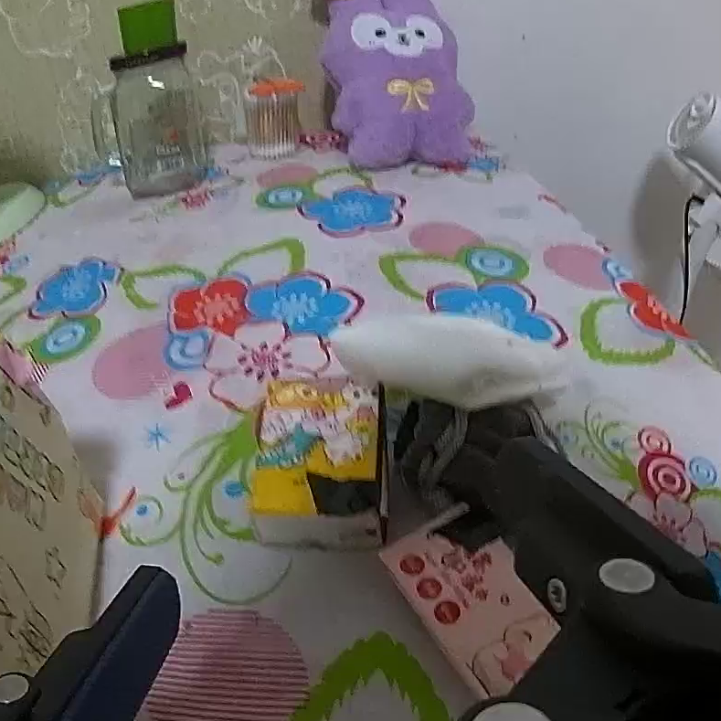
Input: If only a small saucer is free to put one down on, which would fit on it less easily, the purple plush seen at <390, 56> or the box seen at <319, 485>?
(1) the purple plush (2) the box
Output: 1
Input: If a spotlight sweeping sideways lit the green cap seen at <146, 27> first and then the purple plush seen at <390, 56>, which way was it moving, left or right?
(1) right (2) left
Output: 1
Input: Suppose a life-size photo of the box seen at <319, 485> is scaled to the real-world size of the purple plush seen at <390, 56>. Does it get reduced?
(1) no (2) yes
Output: 1
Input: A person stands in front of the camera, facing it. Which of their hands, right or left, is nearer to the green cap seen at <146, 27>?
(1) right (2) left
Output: 1
